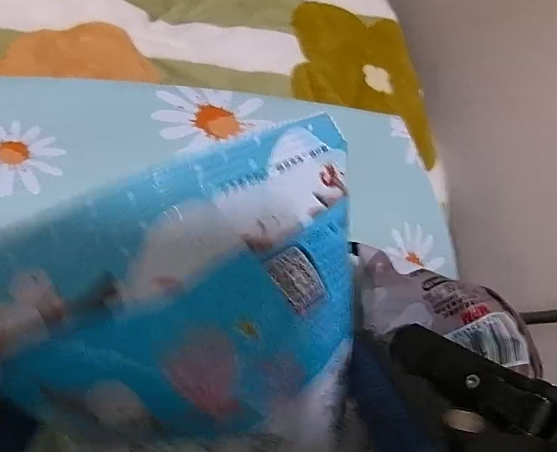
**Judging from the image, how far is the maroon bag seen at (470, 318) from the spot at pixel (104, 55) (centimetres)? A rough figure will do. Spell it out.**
thirty-six centimetres

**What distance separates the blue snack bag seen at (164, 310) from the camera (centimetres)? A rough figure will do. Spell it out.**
eight centimetres

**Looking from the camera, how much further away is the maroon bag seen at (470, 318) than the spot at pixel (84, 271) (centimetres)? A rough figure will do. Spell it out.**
five centimetres

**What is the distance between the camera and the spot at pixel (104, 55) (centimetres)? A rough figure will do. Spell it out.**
thirty-four centimetres

